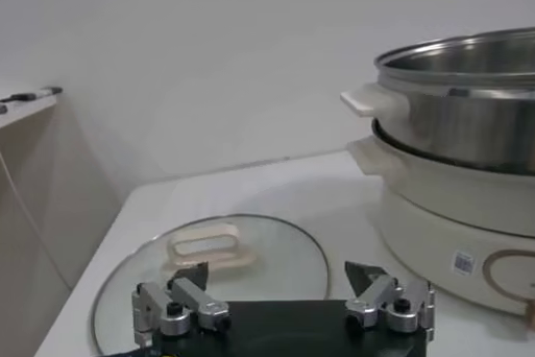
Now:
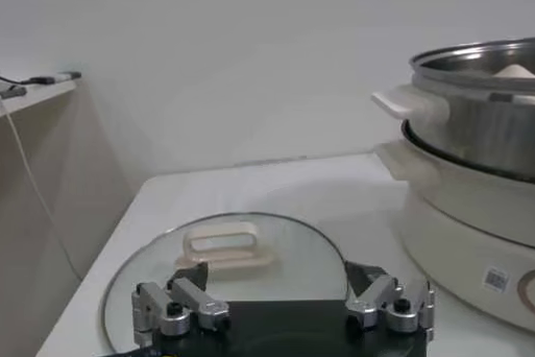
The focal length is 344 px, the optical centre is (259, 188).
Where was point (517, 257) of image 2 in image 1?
[481, 241]
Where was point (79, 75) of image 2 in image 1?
[60, 90]
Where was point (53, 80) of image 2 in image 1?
[34, 96]
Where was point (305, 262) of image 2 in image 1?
[288, 260]
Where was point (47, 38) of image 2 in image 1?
[25, 54]
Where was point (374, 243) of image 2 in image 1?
[355, 237]
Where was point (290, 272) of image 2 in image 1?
[274, 270]
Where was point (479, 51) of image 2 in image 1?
[439, 48]
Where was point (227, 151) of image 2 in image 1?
[211, 157]
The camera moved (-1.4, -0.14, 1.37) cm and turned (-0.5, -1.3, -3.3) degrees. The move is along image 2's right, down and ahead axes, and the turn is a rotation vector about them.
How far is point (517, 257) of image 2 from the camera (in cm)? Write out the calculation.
In image 1: (481, 241)
Lens distortion: small
Without the rotation = (481, 241) rotated by (0.5, 1.3, 3.3) degrees = (488, 252)
Parallax in x = 488 - 517 = -29 px
Pixels from centre = 488 - 259 = 229 px
Depth = (focal length * move right - pixels from centre * move ahead) / parallax = (344 * (-1.4) - 229 * 1.37) / (-29) = (-481.6 - 313.73) / (-29) = -795.33 / (-29) = 27.4 cm
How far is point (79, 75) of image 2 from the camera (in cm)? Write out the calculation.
In image 1: (60, 90)
Lens distortion: small
Without the rotation = (60, 90) rotated by (0.5, 1.3, 3.3) degrees = (76, 77)
Parallax in x = 76 - 79 = -3 px, too small to triangulate
Estimated depth: about 63.6 cm
